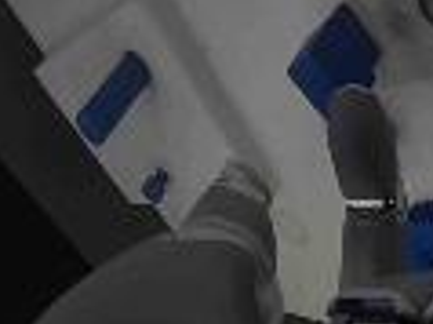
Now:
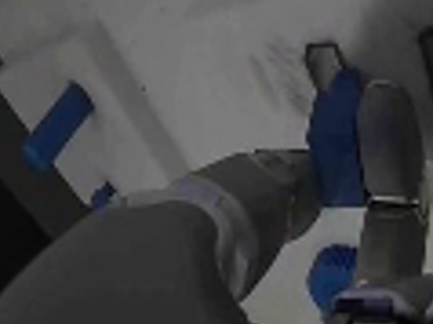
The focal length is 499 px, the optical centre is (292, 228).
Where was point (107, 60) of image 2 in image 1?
[167, 20]
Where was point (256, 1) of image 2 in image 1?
out of view
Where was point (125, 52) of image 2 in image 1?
[189, 10]
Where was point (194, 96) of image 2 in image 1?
[268, 47]
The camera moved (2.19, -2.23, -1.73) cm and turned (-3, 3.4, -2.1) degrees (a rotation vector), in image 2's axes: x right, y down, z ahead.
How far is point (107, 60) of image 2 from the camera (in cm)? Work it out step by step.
Match in image 1: (167, 20)
Lens distortion: too large to triangulate
Depth by eye ≈ 20.7 cm
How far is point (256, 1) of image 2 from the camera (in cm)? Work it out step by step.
Match in image 1: out of view, so can't triangulate
Depth by eye ≈ 13.4 cm
